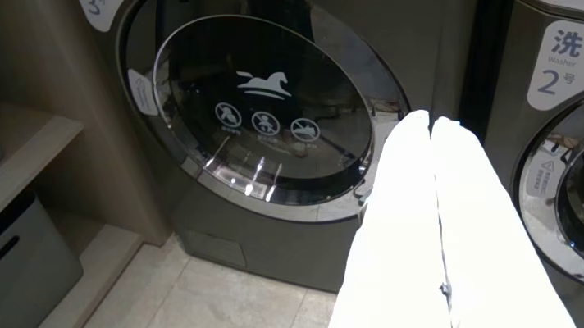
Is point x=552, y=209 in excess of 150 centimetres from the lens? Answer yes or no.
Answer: no
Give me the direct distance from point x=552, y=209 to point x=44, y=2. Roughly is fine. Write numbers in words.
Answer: ninety-three centimetres
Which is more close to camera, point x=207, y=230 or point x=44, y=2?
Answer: point x=44, y=2
